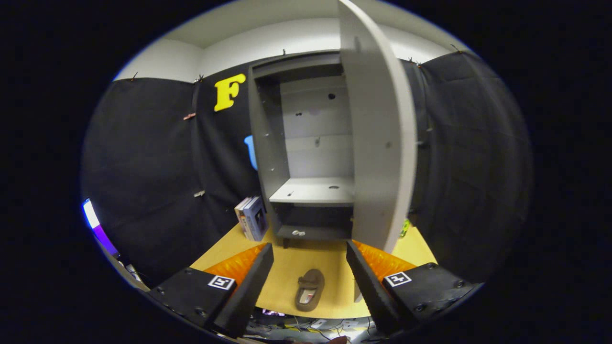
[INFO] lens-to-pixel (228, 224) distance: 1152 mm
[INFO] the tan tabletop at pixel (287, 267) camera depth: 571 mm
[INFO] less depth (the pale shelf at pixel (313, 191) vs the single brown shoe at pixel (310, 289)): the single brown shoe
